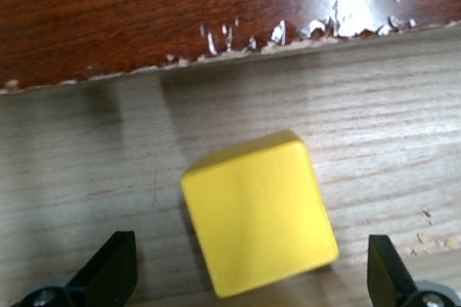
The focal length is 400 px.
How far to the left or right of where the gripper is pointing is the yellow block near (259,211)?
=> For the yellow block near (259,211): 0.2 cm to the right.
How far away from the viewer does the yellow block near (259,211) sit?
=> Close to 14.9 cm.
